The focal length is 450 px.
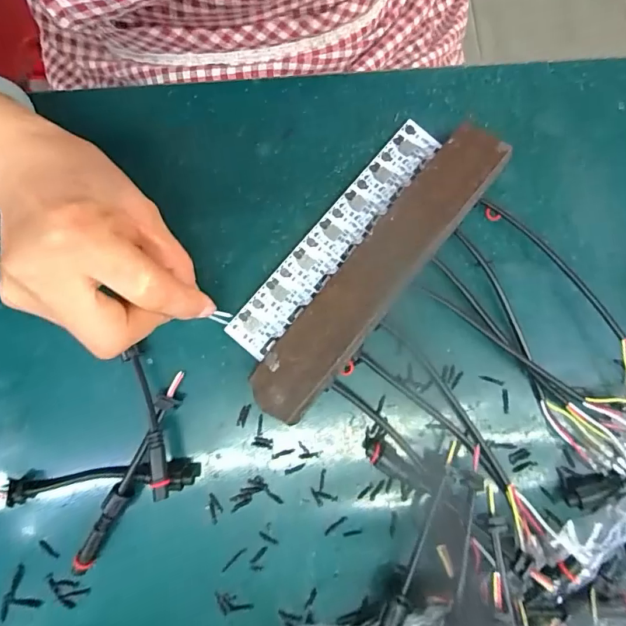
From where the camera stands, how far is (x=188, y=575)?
272mm

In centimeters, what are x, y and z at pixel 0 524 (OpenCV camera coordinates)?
(-16.8, 11.0, 27.2)

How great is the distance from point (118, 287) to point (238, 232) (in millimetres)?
92

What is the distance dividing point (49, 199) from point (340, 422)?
0.188 metres

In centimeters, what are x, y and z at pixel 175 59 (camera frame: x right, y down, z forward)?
(-10.3, -19.0, 30.9)

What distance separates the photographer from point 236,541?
271 mm

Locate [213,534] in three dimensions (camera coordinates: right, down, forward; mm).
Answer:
(-54, 116, 271)

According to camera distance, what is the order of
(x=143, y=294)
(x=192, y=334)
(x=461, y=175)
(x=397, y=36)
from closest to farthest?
1. (x=143, y=294)
2. (x=461, y=175)
3. (x=192, y=334)
4. (x=397, y=36)

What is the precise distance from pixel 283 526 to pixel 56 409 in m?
0.144

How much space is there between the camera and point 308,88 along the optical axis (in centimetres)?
27.6

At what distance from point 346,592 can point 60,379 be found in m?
0.197

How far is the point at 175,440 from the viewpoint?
0.272 metres

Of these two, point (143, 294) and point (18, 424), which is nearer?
point (143, 294)

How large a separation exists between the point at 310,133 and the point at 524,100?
14.7cm

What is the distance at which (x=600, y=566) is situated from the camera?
251mm

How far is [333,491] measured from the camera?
10.69 inches

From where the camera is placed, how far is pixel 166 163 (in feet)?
0.900

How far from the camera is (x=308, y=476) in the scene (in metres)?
0.272

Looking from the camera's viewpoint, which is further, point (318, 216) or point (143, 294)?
point (318, 216)

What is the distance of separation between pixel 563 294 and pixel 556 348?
35 mm

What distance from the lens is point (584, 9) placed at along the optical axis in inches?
41.59

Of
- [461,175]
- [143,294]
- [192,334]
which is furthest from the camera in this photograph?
[192,334]
